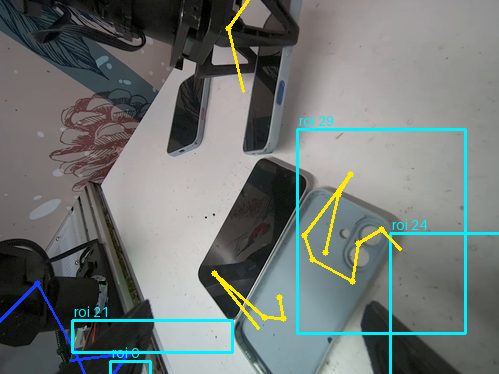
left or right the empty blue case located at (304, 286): right
